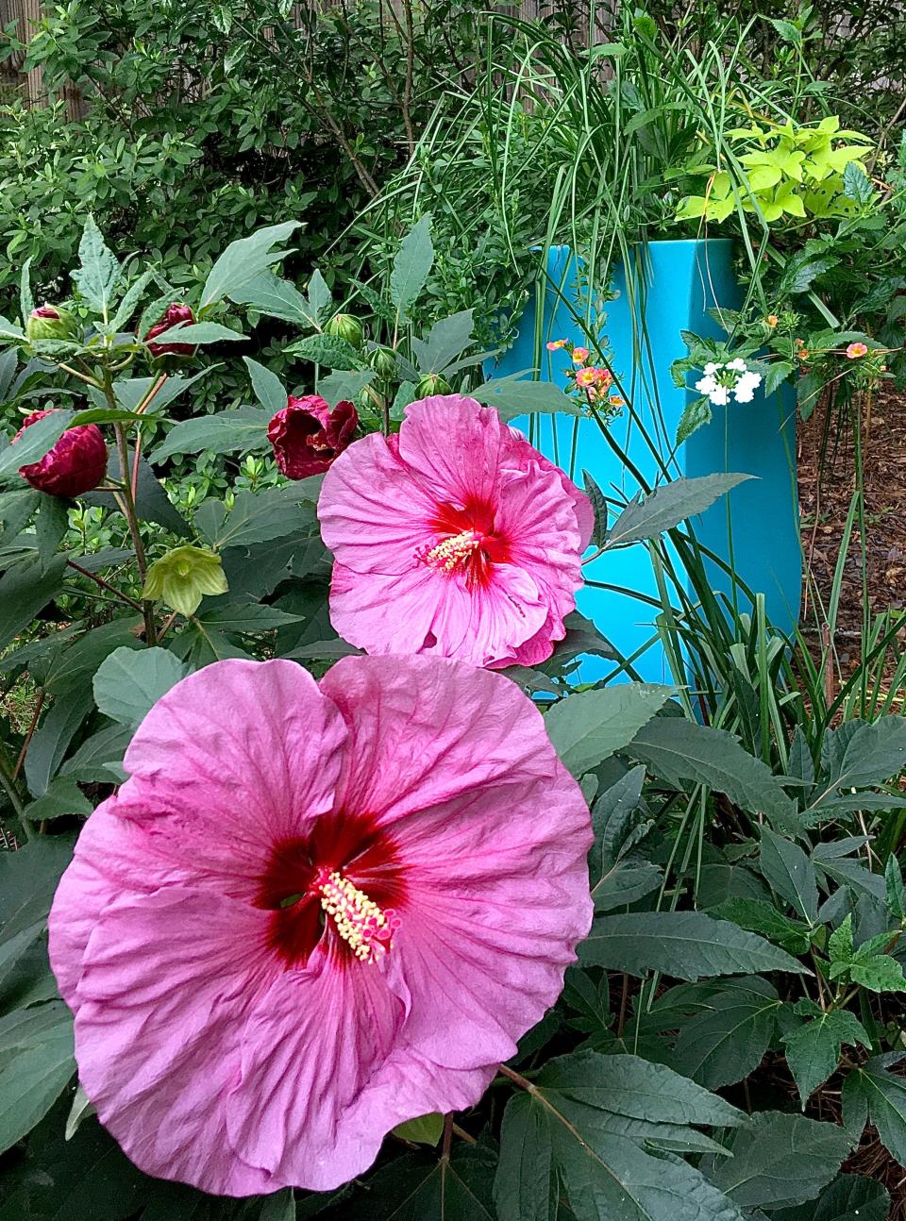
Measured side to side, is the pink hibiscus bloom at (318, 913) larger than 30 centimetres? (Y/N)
N

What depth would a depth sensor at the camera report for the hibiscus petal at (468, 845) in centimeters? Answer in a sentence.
The z-distance from the camera to the hibiscus petal at (468, 845) is 54.6 centimetres.

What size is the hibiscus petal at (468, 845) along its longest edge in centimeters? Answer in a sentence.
Lengthwise, the hibiscus petal at (468, 845) comes in at around 13.4 centimetres.

